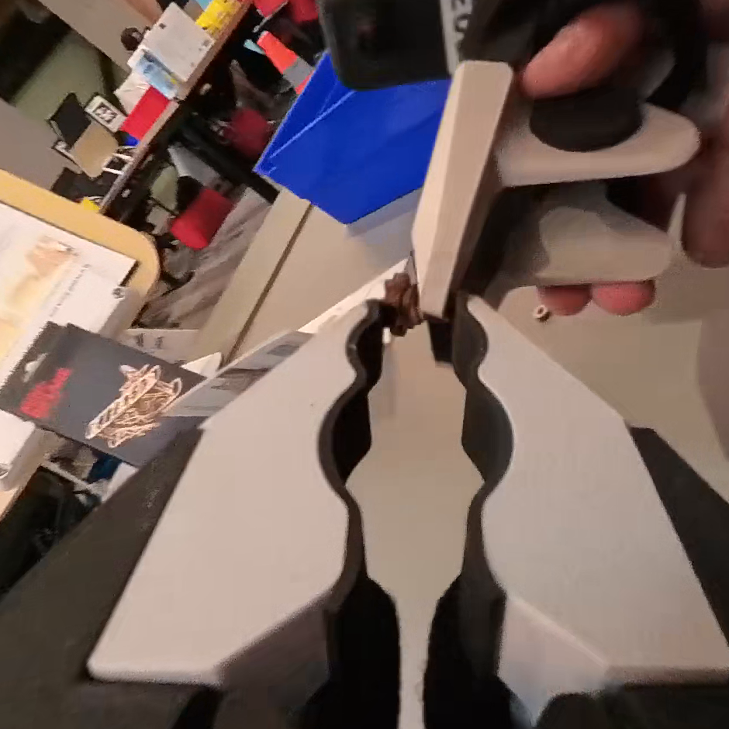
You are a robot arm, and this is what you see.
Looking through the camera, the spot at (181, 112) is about 2855 millimeters away.
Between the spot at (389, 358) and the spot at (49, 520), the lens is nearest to the spot at (389, 358).
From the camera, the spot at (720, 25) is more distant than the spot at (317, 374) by 67 millimeters.
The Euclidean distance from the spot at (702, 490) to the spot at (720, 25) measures 163 millimeters.
